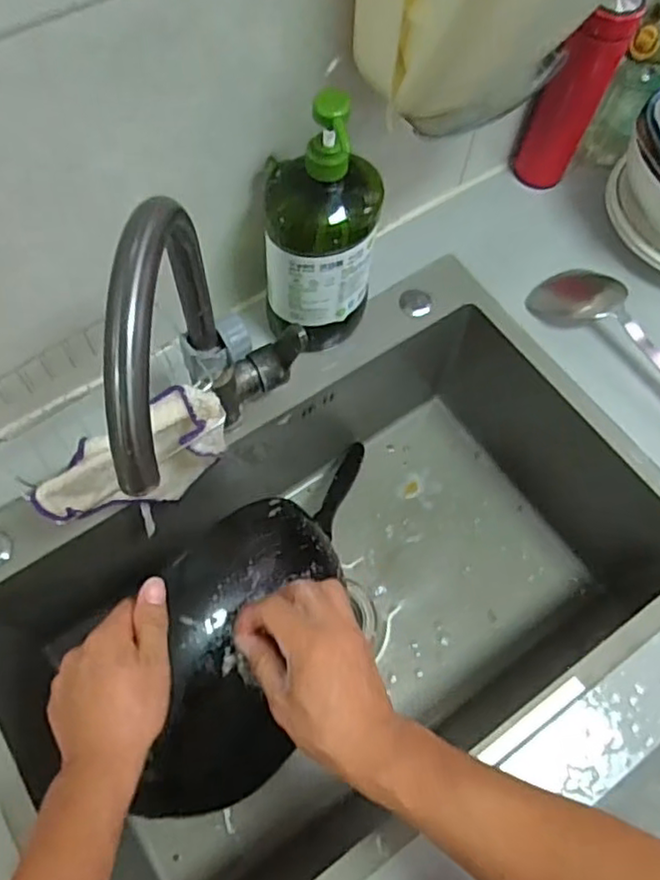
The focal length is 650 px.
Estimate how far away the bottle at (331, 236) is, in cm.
61.2
